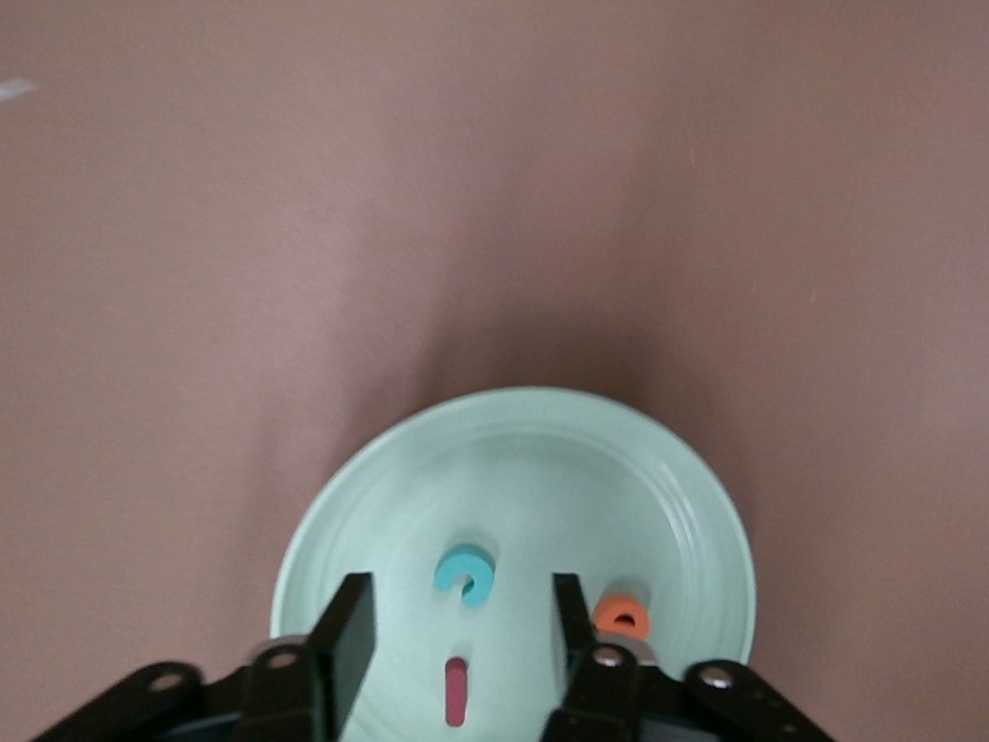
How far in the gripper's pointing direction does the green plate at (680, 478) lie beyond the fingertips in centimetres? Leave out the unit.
8.6
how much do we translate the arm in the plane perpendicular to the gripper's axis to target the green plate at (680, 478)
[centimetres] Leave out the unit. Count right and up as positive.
8.5, 1.3
